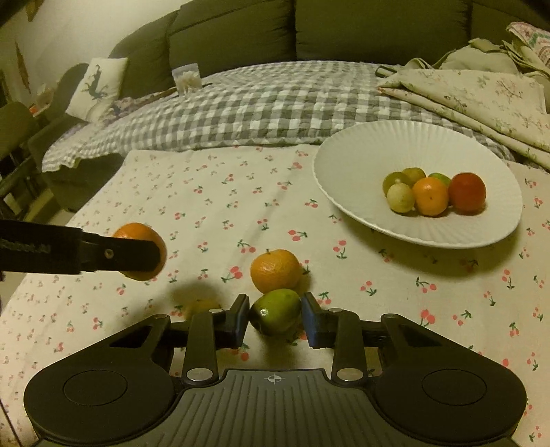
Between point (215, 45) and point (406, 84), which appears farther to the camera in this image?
point (215, 45)

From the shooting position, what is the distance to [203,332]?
0.079 meters

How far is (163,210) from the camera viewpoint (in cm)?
30.6

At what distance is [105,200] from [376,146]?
0.431 m

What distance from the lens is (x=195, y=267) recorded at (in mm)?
225

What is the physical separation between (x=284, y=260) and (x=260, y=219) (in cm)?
8.2

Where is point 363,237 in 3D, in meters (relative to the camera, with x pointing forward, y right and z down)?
(0.211, 0.074, 0.000)

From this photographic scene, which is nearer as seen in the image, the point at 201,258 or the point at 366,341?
the point at 366,341

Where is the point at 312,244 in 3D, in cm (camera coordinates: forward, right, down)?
(21.8, 3.1, 0.5)

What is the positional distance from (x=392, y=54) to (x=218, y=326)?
79.9 centimetres

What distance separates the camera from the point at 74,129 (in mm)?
966

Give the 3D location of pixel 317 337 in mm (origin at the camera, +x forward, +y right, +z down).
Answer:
(94, 16, 39)

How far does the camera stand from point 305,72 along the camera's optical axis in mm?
526

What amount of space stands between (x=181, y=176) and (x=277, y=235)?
21.3cm

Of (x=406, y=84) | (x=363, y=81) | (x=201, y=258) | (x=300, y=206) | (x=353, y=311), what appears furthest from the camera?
(x=363, y=81)

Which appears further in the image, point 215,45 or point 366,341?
point 215,45

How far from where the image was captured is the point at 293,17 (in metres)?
0.637

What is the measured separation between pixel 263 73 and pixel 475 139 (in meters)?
0.553

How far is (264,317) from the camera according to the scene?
0.130m

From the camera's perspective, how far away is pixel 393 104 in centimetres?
29.6

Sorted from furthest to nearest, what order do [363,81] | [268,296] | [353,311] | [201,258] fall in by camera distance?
[363,81] → [201,258] → [353,311] → [268,296]

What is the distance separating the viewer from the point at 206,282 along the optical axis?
210 mm

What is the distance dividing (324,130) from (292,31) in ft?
2.165
